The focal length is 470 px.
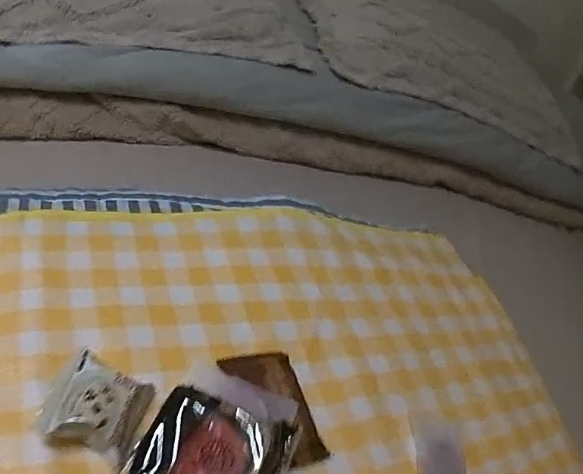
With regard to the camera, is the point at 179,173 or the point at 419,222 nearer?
the point at 179,173

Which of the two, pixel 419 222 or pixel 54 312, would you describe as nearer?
pixel 54 312

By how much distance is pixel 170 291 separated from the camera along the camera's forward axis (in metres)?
0.325

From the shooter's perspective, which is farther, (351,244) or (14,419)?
(351,244)

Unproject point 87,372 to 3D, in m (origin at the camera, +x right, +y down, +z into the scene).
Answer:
(-0.115, 0.073, 0.240)

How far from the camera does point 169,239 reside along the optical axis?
367 mm

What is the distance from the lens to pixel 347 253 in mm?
431

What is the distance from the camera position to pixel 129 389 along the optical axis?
0.238 metres

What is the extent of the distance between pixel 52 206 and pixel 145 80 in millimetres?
212

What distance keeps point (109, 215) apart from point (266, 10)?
1.338 ft

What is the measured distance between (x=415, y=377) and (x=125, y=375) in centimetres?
22.1

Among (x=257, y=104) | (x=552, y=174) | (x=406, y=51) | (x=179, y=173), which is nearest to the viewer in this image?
(x=179, y=173)

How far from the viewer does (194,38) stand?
54.7cm

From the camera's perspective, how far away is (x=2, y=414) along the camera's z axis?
21.2 centimetres

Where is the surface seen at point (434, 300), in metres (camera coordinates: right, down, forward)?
(0.138, 0.055, 0.441)

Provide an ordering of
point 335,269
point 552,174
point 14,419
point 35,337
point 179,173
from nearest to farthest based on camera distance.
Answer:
1. point 14,419
2. point 35,337
3. point 335,269
4. point 179,173
5. point 552,174

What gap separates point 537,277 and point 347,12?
1.576 feet

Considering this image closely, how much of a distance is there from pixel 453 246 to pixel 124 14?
0.476 metres

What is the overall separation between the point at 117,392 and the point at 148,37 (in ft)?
1.459

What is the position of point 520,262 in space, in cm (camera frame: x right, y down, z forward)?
(33.5, 1.8, 63.7)

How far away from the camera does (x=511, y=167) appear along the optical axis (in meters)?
0.763

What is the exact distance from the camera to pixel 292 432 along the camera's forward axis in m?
0.263

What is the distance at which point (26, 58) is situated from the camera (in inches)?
17.41
